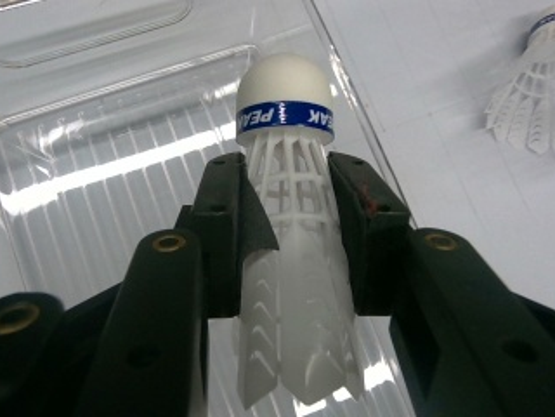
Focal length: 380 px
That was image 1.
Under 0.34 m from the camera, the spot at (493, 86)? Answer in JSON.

{"value": true}

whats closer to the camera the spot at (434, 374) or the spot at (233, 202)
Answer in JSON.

{"value": "spot at (434, 374)"}

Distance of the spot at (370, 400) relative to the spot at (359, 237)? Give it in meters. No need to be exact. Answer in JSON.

{"value_m": 0.14}

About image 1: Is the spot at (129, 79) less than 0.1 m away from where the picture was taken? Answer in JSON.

{"value": false}

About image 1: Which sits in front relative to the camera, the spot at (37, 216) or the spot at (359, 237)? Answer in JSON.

{"value": "spot at (359, 237)"}

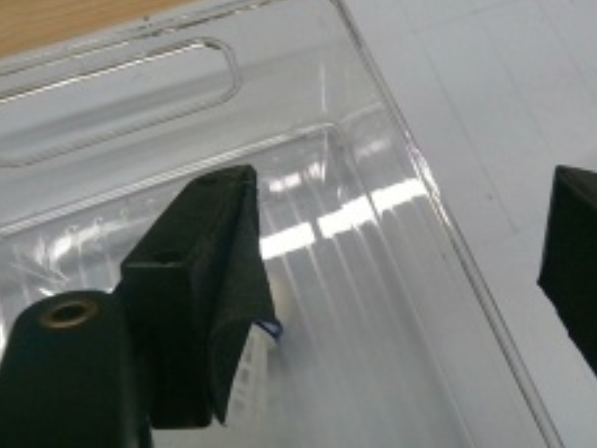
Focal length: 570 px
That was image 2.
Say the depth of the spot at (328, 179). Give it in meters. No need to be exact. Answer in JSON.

{"value_m": 0.23}

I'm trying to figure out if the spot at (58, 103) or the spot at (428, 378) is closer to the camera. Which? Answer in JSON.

{"value": "spot at (428, 378)"}

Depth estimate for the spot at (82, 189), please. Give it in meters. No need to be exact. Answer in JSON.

{"value_m": 0.24}

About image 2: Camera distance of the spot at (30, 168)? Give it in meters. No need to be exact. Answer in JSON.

{"value_m": 0.24}

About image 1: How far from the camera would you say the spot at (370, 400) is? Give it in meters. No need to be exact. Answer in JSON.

{"value_m": 0.19}

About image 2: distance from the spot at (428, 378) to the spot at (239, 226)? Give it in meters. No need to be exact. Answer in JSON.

{"value_m": 0.13}

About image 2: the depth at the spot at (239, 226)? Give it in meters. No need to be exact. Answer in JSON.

{"value_m": 0.10}

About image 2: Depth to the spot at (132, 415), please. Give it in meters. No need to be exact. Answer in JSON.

{"value_m": 0.06}

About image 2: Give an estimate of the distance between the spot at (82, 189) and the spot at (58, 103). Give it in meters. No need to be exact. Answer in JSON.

{"value_m": 0.04}

